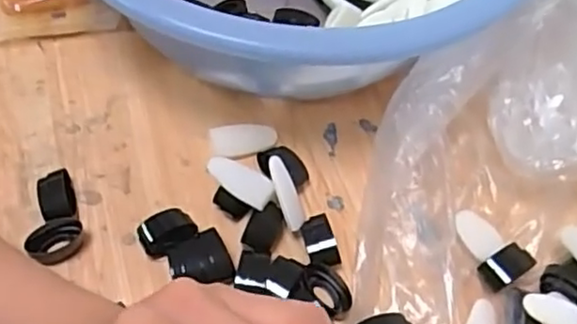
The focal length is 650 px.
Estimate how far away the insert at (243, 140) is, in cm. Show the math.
Edges: (209, 144), (277, 135)
Actual size: about 4.6 cm
Size in pixels = sqrt((277 - 209)^2 + (144 - 135)^2) = 69 px
Depth = focal length * actual size / size in pixels = 650 * 4.6 / 69 = 43.3 cm
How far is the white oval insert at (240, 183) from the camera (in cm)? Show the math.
Edges: (210, 157), (270, 201)
Actual size: about 4.5 cm
Size in pixels = sqrt((270 - 210)^2 + (201 - 157)^2) = 74 px
Depth = focal length * actual size / size in pixels = 650 * 4.5 / 74 = 39.5 cm
